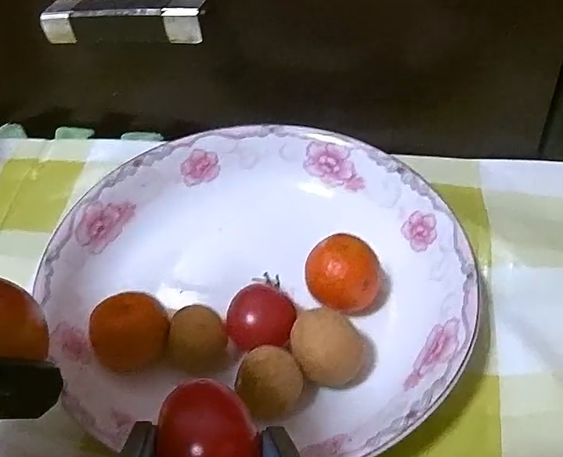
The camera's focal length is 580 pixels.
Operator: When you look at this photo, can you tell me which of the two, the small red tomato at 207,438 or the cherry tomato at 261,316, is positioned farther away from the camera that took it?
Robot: I'd go with the cherry tomato.
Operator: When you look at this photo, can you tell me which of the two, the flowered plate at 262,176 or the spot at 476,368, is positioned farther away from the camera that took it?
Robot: I'd go with the flowered plate at 262,176.
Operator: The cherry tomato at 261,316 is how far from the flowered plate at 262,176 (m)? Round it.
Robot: I get 0.09 metres.
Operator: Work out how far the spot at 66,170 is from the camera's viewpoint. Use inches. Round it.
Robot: Somewhere near 13 inches.
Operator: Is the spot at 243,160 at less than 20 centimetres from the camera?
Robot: no
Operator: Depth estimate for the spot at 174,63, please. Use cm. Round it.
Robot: 31 centimetres.
